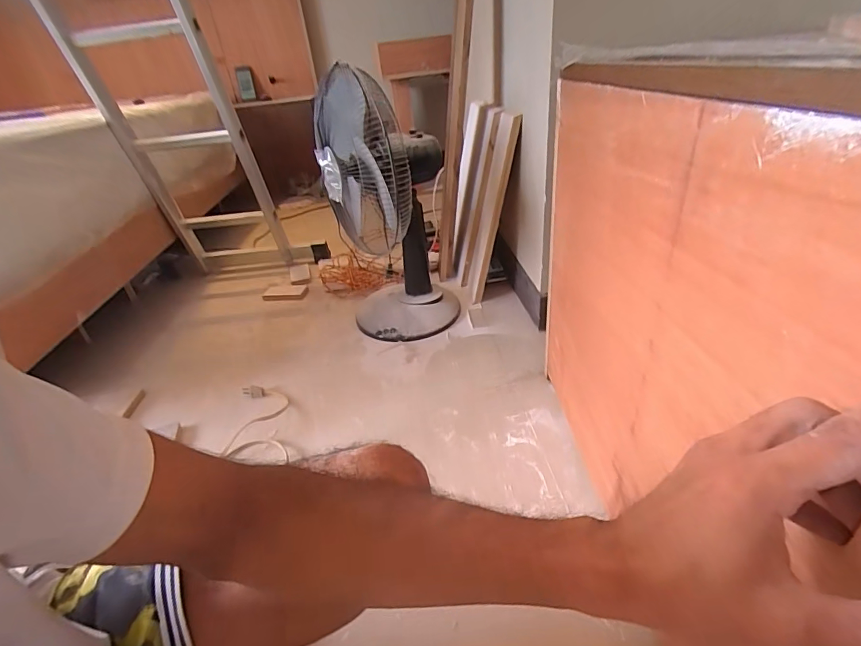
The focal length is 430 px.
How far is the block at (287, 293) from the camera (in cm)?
141.6
